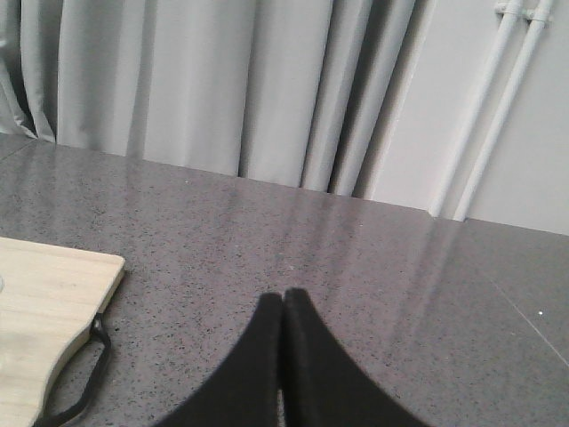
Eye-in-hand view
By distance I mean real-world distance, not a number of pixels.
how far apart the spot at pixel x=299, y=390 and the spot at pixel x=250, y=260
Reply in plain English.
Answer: It's about 42.9 centimetres.
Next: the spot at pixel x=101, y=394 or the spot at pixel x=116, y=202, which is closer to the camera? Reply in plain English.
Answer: The spot at pixel x=101, y=394 is the nearer one.
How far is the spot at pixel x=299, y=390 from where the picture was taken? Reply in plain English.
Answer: 7.3 centimetres from the camera.
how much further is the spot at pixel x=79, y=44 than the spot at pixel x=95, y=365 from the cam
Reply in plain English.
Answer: By about 33.7 centimetres.
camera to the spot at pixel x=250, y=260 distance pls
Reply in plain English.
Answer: Roughly 49.9 centimetres from the viewpoint.
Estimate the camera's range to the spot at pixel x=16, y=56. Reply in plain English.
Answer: Estimated at 63.5 centimetres.
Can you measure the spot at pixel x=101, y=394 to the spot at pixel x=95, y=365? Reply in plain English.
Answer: Roughly 2.1 centimetres in a straight line.
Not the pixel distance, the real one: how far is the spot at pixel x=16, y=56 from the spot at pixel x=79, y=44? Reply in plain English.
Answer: About 9.1 centimetres.
